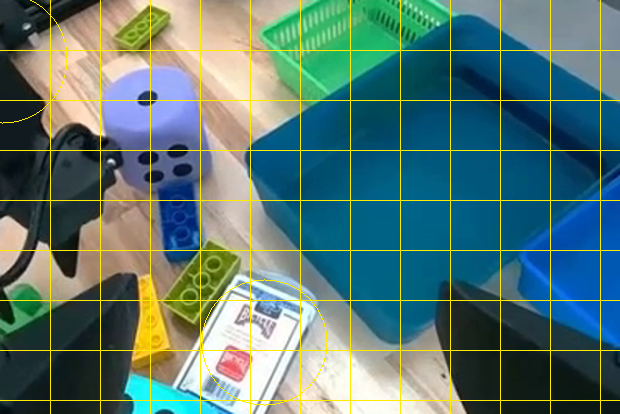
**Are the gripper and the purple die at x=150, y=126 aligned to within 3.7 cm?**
No

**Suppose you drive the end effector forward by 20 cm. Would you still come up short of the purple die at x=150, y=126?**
Yes

